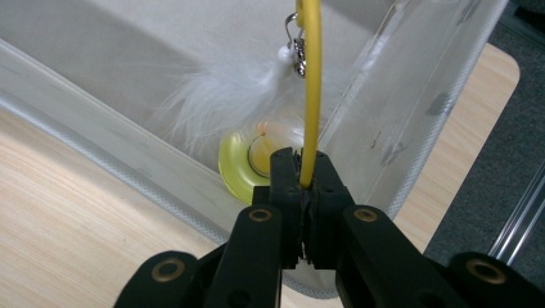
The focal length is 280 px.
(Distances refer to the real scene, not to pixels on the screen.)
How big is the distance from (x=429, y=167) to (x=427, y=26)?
172 mm

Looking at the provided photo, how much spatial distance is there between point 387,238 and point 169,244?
11.31 inches

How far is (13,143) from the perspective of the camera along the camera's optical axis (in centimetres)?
30.5

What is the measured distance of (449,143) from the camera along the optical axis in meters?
0.311

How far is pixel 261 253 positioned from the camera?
0.060 metres

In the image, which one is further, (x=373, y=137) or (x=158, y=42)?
(x=158, y=42)

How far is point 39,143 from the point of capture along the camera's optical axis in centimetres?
30.5

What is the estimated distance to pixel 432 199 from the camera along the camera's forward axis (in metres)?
0.308

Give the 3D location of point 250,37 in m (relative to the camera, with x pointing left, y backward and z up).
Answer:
(0.024, -0.306, 0.127)

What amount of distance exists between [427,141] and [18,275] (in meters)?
0.409

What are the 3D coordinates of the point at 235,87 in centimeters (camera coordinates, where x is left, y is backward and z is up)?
(3.9, -30.1, 7.1)

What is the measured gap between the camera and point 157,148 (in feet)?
0.944

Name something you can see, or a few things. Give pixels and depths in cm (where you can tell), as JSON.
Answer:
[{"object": "yellow disc", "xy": [238, 168]}, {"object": "thin yellow rod", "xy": [312, 90]}, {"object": "white feather", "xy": [225, 96], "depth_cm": 29.9}, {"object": "small metal clasp", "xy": [296, 49]}]

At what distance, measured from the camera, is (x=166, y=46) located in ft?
0.996

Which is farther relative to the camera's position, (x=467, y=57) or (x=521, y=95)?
(x=521, y=95)

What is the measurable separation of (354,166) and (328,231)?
11.2 centimetres

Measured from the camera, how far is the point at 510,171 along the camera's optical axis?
3.167ft

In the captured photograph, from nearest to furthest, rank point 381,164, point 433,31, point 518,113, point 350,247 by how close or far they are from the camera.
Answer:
point 350,247, point 381,164, point 433,31, point 518,113
